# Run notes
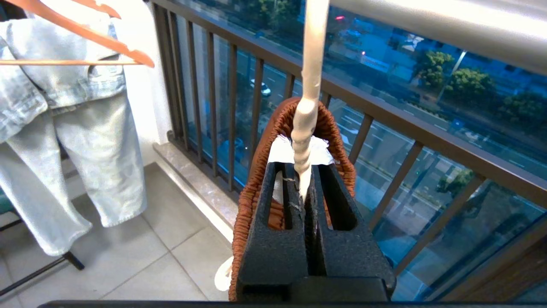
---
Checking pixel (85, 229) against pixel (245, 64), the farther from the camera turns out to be pixel (85, 229).
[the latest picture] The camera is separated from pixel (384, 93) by 64 cm.
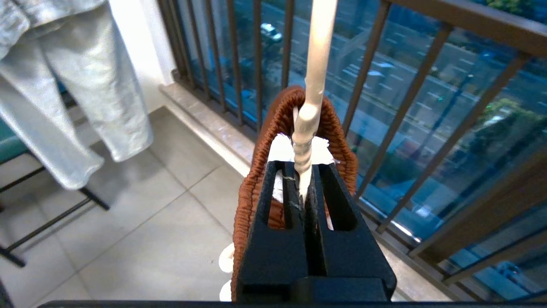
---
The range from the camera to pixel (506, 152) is 57 cm.
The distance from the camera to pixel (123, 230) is 140 cm.
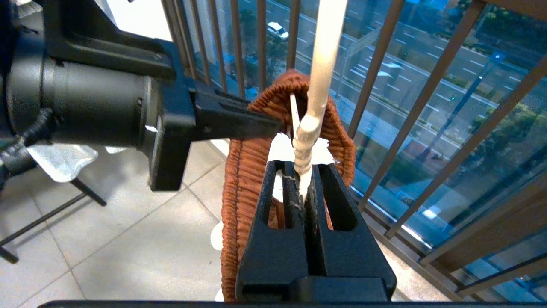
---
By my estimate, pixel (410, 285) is 91 cm from the camera.
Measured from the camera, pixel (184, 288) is 118 cm away.
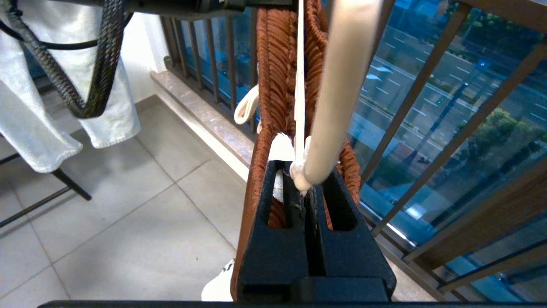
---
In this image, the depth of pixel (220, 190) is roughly 146 cm.
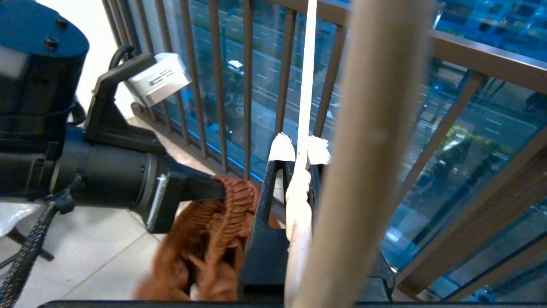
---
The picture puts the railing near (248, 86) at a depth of 85 cm.
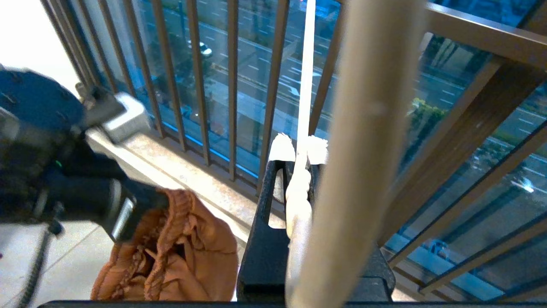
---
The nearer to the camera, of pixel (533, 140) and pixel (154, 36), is pixel (533, 140).
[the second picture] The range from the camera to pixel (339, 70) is 76 cm.
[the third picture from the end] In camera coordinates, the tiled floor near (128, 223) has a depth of 133 cm.
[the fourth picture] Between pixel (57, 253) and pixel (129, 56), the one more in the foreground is pixel (57, 253).
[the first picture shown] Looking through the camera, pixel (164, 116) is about 160 cm away.
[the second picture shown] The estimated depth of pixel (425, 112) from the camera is 65 cm.
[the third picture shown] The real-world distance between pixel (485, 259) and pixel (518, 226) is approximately 20 cm.
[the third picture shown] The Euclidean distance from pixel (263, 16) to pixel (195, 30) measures 55 cm.
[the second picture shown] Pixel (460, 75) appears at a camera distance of 54 cm.
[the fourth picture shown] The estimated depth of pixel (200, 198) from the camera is 143 cm.
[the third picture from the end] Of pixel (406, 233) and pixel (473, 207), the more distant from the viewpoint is pixel (406, 233).
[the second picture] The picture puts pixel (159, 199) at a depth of 151 cm.
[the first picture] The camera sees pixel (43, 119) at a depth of 80 cm.
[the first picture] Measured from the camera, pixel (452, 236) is 66 cm away.
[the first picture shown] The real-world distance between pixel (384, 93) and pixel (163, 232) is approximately 143 cm.
